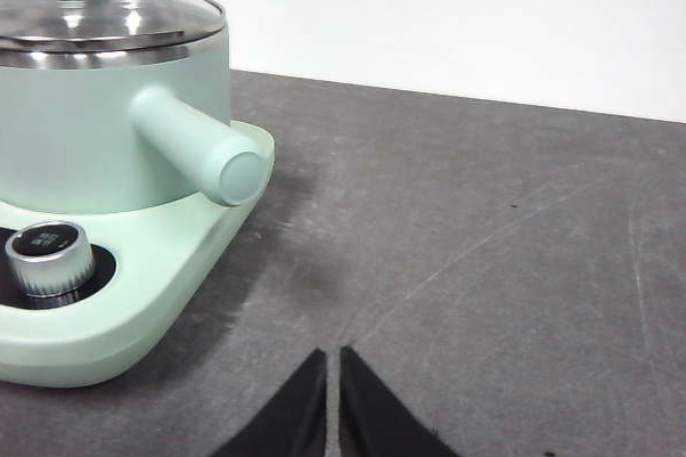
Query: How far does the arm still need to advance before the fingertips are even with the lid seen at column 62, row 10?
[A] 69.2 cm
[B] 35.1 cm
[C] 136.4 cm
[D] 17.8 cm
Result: D
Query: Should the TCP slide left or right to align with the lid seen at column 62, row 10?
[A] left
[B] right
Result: A
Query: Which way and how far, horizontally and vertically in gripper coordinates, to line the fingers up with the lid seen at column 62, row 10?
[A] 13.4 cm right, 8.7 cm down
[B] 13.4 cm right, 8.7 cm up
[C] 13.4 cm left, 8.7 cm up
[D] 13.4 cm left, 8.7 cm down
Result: C
